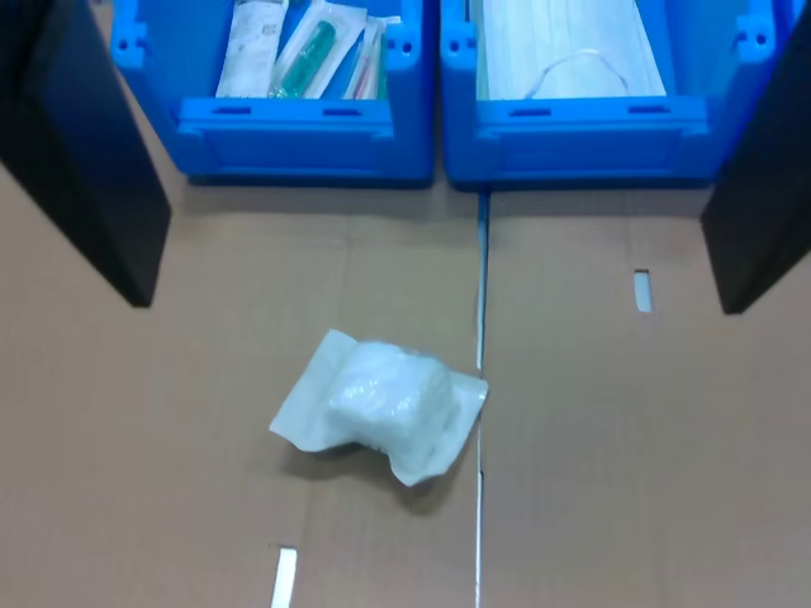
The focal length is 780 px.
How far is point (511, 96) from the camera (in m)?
0.455
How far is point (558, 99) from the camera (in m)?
0.407
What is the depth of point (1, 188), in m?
0.483
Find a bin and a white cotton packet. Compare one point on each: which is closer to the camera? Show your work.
Bin: pixel (327, 139), depth ≈ 42.3 cm
White cotton packet: pixel (378, 395), depth ≈ 34.0 cm
Compare the depths: 34.0 < 42.3
Closer: white cotton packet
